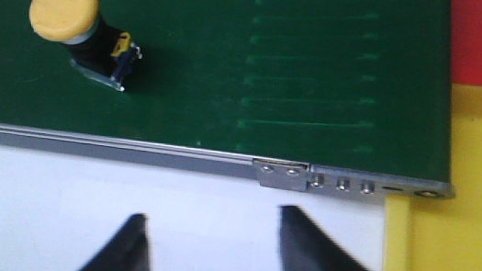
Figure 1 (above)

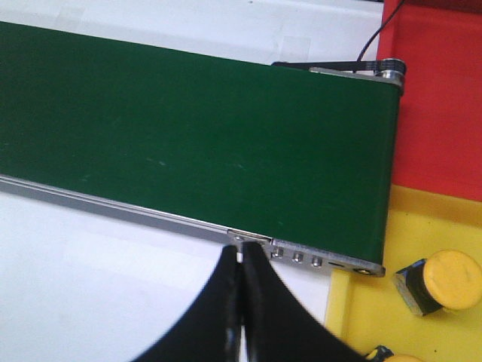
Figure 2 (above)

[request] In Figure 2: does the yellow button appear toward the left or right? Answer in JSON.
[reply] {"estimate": "right"}
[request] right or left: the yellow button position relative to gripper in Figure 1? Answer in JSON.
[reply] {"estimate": "left"}
